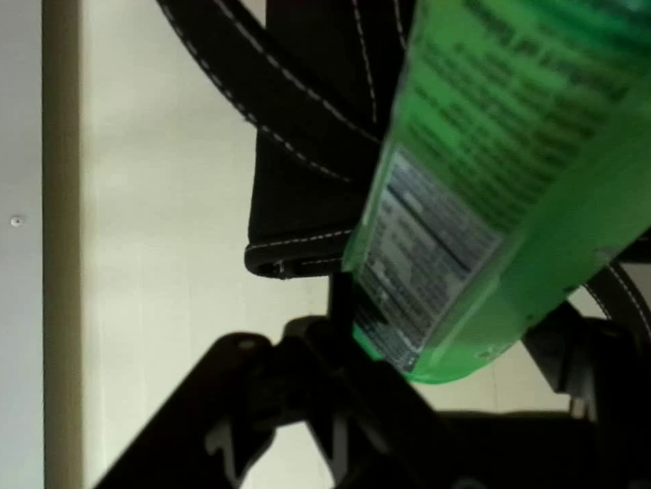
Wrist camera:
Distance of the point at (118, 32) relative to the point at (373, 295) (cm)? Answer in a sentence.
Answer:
Between the point at (373, 295) and the point at (118, 32), the distance is 65 centimetres.
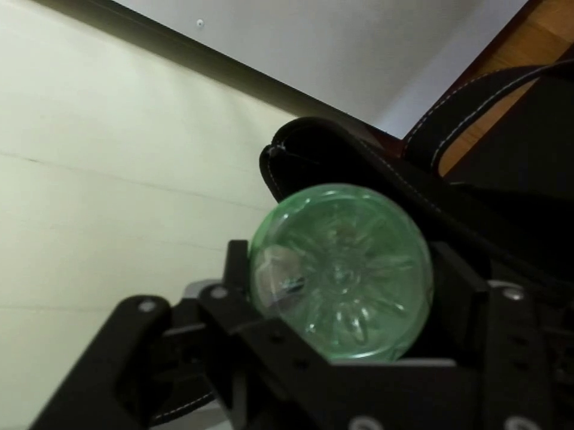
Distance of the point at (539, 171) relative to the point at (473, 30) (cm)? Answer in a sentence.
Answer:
Between the point at (473, 30) and the point at (539, 171), the distance is 60 centimetres.
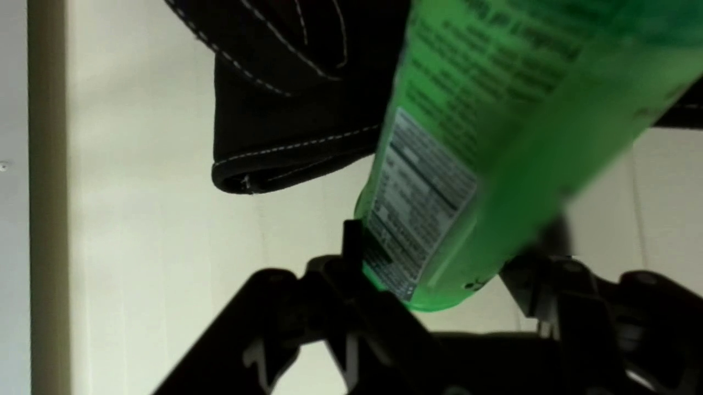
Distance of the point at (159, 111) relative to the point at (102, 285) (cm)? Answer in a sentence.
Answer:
Between the point at (102, 285) and the point at (159, 111), the distance is 25 centimetres.
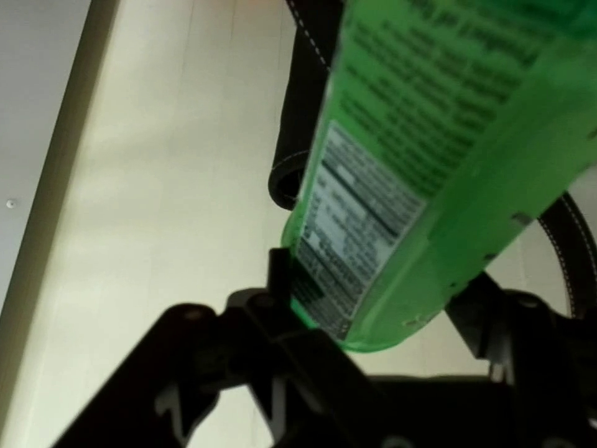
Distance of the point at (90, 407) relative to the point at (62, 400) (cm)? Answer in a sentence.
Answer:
Between the point at (62, 400) and the point at (90, 407), the distance is 55 centimetres.
